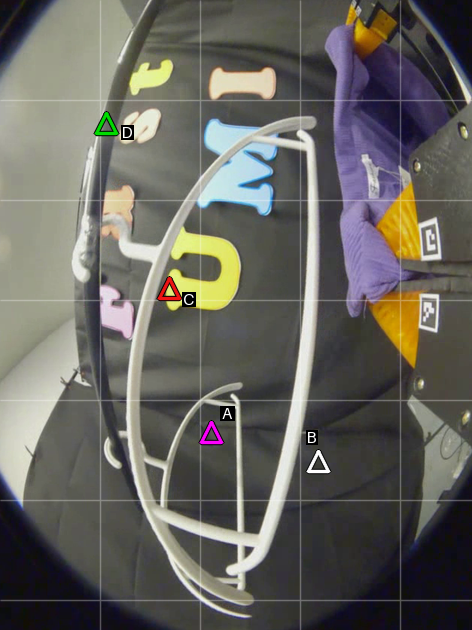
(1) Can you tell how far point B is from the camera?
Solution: Around 0.816 m.
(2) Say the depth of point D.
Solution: Around 0.112 m.
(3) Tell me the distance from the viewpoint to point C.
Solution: Around 0.931 m.
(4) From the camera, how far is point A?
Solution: Around 0.977 m.
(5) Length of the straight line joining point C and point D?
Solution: Around 0.841 m.
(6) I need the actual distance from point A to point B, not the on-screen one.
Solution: Around 0.541 m.
